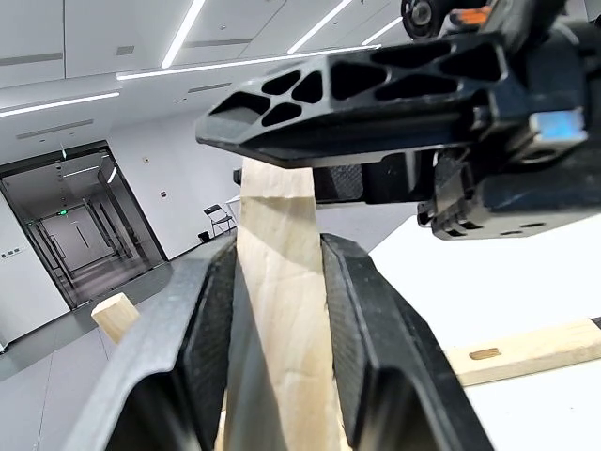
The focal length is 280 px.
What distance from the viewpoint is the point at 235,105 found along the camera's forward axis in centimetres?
9.7

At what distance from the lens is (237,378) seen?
80 mm

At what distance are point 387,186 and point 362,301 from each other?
0.300 ft

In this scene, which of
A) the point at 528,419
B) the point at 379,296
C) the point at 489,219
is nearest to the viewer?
the point at 379,296

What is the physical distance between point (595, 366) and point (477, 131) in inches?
11.46

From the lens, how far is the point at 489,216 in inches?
3.39

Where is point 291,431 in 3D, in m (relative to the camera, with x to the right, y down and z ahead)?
(-0.001, 0.052, 0.075)

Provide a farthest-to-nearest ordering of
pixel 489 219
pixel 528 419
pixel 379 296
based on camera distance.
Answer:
1. pixel 528 419
2. pixel 489 219
3. pixel 379 296

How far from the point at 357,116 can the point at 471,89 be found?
0.095 feet

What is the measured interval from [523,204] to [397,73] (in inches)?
2.00

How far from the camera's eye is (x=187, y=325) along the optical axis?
0.060m

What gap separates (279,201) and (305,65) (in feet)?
0.141

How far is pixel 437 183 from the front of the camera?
119 mm

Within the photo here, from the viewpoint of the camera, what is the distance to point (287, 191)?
10.3cm

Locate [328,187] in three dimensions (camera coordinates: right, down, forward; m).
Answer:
(0.017, -0.024, 0.144)

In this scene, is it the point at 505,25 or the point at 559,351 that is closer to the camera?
the point at 505,25

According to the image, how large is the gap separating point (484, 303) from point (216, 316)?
15.55 inches

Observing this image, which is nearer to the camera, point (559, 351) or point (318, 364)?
point (318, 364)

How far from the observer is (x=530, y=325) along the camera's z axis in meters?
0.300

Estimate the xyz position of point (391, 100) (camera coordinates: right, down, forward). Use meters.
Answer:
(0.025, -0.035, 0.075)

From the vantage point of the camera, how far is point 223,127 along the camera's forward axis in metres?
0.092

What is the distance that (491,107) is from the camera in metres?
0.070

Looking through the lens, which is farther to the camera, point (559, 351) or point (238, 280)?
point (559, 351)
